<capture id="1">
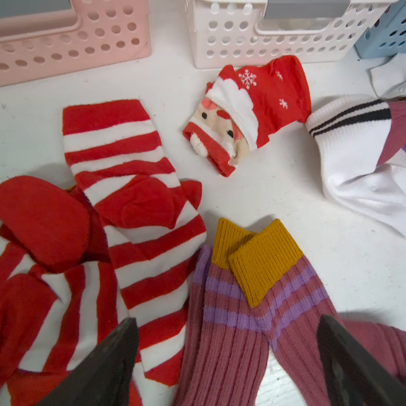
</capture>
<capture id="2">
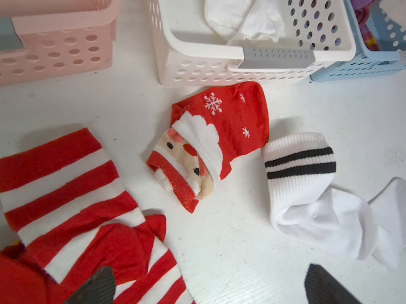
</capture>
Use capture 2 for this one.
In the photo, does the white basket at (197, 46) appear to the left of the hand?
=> Yes
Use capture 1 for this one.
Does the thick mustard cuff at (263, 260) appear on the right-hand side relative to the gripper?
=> Yes
